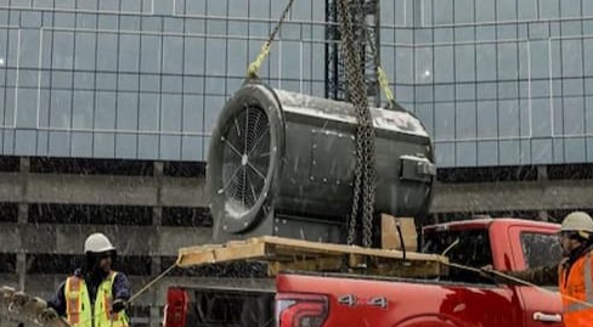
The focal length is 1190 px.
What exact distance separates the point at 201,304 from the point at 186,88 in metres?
51.9

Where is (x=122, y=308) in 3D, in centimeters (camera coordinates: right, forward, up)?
(-139, 950, -115)

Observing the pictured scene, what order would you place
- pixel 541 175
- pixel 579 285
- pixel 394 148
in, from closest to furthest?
pixel 579 285 → pixel 394 148 → pixel 541 175

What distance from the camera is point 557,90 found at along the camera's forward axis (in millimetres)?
60226

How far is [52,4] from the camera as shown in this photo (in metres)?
60.0

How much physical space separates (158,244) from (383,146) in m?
50.1

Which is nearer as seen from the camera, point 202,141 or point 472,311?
point 472,311

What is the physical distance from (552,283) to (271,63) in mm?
52019

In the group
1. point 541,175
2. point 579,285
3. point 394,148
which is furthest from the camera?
point 541,175

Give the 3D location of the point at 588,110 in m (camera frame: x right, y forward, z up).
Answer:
(14.66, 59.27, 2.68)

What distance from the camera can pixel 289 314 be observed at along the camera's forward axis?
8.13 m

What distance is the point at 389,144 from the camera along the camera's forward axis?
9.94 m

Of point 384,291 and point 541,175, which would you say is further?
point 541,175

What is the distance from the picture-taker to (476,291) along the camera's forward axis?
29.1ft

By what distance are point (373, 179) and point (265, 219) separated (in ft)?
3.08

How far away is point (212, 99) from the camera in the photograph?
6042cm

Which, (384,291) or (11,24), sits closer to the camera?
(384,291)

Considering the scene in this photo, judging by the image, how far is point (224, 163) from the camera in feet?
33.8

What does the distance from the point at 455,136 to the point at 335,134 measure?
172ft

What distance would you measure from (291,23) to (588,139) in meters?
16.1

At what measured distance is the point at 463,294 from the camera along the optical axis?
28.9 feet

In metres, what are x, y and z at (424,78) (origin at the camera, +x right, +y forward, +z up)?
(6.80, 62.90, 4.51)

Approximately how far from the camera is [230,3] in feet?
202
